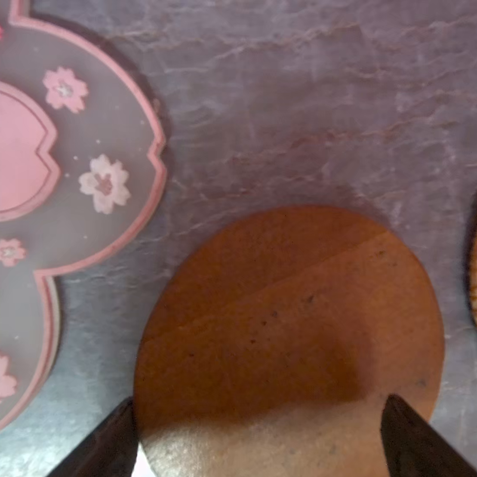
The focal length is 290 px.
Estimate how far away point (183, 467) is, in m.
0.090
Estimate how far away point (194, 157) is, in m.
0.093
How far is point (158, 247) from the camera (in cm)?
9.4
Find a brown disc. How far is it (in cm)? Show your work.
Pixel: (293, 327)
Edges: (137, 361), (442, 361)
Size in the image = 442 − 137 = 305 px
Real size ≈ 10.7 cm
Depth = focal length × real size / size in the image = 290 × 10.7 / 305 = 10.2 cm
